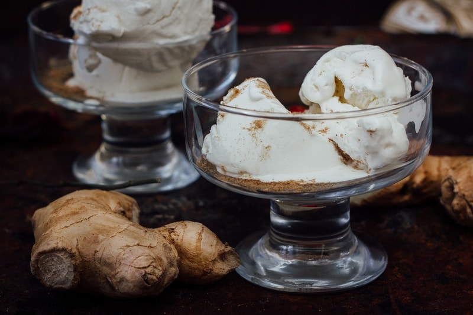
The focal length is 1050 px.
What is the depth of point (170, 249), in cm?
42.7
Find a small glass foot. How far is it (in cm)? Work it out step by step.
Pixel: (310, 251)
Edge pixels: (236, 250), (385, 252)
Apparent size = √((385 - 236)² + (252 - 250)²) = 149 px
Real size ≈ 6.5 cm
Depth = focal length × real size / apparent size = 1050 × 6.5 / 149 = 45.8 cm
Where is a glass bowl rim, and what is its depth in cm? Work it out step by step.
Pixel: (300, 116)
Edge pixels: (181, 82), (430, 91)
Apparent size = √((430 - 181)² + (91 - 82)²) = 249 px
Real size ≈ 10.1 cm
Depth = focal length × real size / apparent size = 1050 × 10.1 / 249 = 42.6 cm
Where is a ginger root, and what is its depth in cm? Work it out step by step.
Pixel: (120, 248)
Edge pixels: (35, 237), (239, 262)
Apparent size = √((239 - 35)² + (262 - 237)²) = 206 px
Real size ≈ 8.3 cm
Depth = focal length × real size / apparent size = 1050 × 8.3 / 206 = 42.3 cm
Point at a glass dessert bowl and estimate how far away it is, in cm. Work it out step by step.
Pixel: (300, 202)
Edge pixels: (234, 53), (365, 283)
Apparent size = √((365 - 234)² + (283 - 53)²) = 265 px
Real size ≈ 11.3 cm
Depth = focal length × real size / apparent size = 1050 × 11.3 / 265 = 44.8 cm
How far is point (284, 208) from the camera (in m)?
0.454
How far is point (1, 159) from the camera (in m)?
0.582
